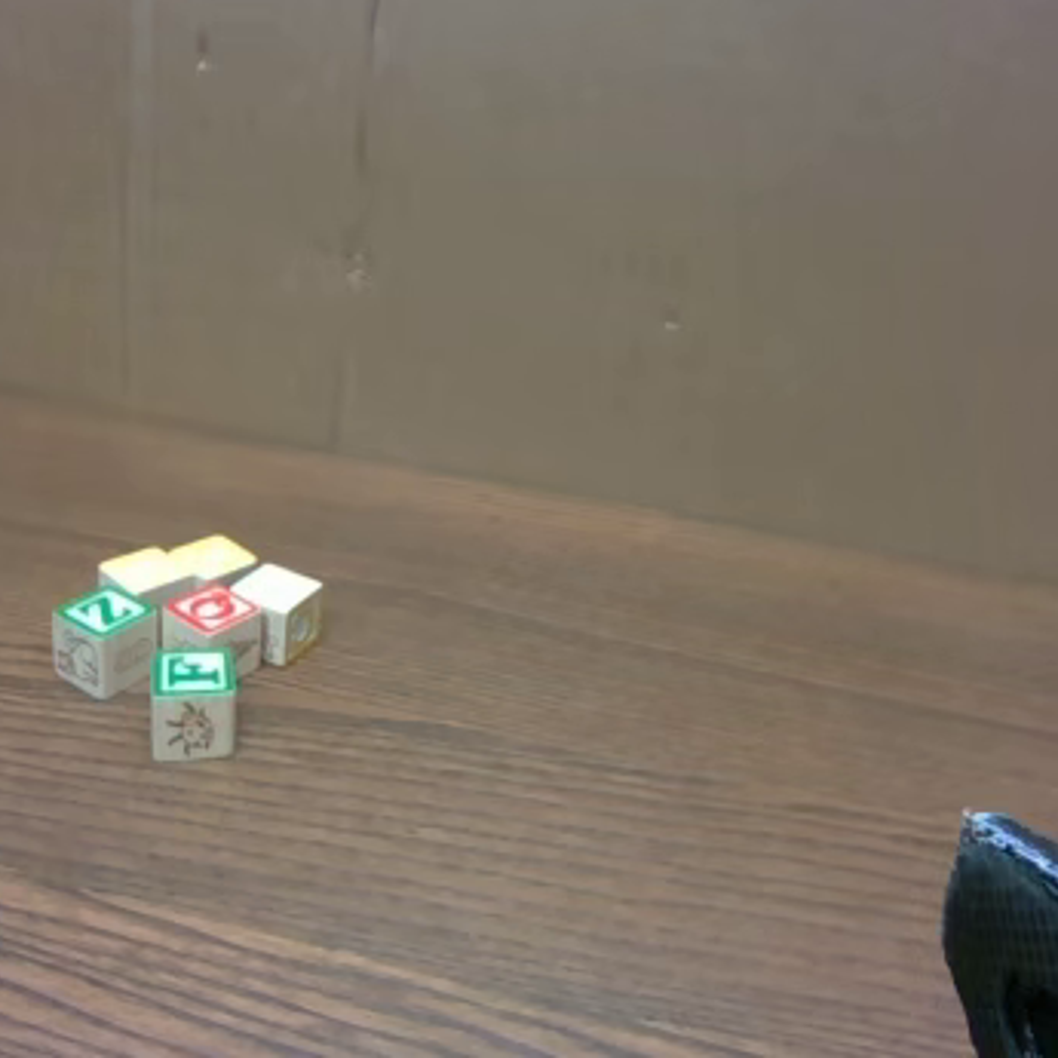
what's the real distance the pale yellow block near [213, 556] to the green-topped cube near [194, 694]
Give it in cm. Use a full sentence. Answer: The actual distance between the pale yellow block near [213, 556] and the green-topped cube near [194, 694] is close to 10.5 centimetres.
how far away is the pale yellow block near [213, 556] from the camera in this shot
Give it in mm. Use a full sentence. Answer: From the lens, the pale yellow block near [213, 556] is about 462 millimetres away.
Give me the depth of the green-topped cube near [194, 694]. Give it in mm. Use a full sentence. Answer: The green-topped cube near [194, 694] lies at roughly 370 millimetres from the camera.
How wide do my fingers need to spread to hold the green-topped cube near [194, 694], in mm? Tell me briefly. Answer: The green-topped cube near [194, 694] has a width of 30 millimetres.
